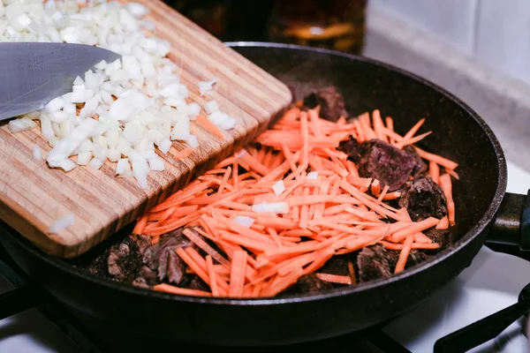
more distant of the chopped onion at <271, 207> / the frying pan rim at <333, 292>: the chopped onion
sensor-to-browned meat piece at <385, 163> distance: 53.4cm
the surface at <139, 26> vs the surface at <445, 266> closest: the surface at <445, 266>
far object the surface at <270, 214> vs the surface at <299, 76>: the surface at <299, 76>
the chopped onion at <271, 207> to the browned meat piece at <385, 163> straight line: 8.7cm
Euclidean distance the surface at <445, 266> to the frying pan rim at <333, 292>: 6.3cm
